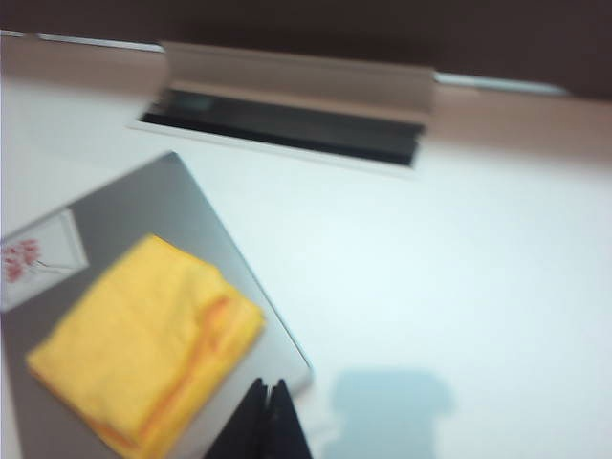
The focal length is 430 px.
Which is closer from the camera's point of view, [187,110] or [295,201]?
[295,201]

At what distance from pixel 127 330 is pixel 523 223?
368 mm

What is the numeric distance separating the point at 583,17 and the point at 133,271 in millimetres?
474

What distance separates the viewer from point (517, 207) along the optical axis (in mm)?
421

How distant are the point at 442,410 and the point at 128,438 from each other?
235 mm

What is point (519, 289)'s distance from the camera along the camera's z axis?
1.236 feet

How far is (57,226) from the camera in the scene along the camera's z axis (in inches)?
18.70

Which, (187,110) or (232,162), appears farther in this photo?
(187,110)

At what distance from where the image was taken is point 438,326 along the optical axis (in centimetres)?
37.0

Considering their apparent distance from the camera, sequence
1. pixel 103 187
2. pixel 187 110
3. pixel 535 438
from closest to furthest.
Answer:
pixel 535 438, pixel 103 187, pixel 187 110

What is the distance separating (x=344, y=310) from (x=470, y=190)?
17.9 cm

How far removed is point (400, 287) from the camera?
0.395 metres

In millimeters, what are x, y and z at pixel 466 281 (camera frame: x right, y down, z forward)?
(138, 48, 388)

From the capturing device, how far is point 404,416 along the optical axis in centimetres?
33.6

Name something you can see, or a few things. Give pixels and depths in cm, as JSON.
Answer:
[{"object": "rag", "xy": [144, 344], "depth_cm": 35.6}]

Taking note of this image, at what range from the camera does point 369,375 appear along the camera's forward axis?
14.05 inches

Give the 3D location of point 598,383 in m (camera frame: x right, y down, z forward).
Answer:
(0.215, 0.117, 0.327)

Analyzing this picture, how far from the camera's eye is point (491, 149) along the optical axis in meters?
0.465
